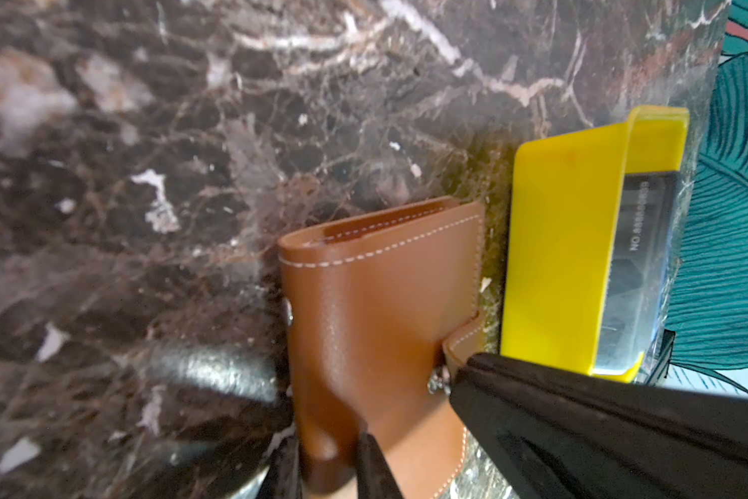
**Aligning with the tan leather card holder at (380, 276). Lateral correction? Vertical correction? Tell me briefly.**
I'd say 0.015m right and 0.047m up.

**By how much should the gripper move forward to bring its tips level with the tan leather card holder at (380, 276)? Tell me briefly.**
Roughly 0.011m ahead of the tips.

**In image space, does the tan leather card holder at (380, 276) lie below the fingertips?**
No.

